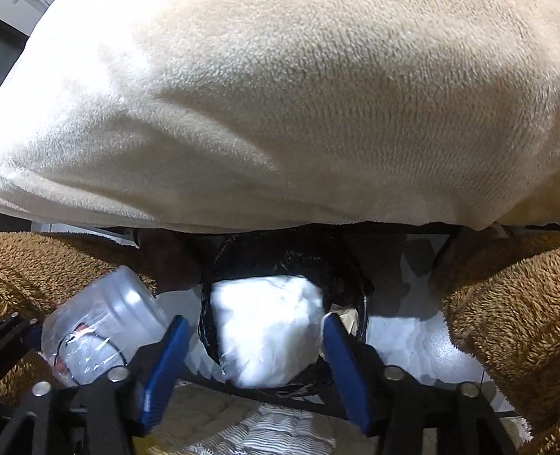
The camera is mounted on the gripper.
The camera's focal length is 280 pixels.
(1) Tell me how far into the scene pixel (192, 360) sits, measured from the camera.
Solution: 530mm.
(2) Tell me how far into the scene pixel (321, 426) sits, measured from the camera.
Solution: 287mm.
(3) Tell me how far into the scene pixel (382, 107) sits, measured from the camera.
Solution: 79mm.
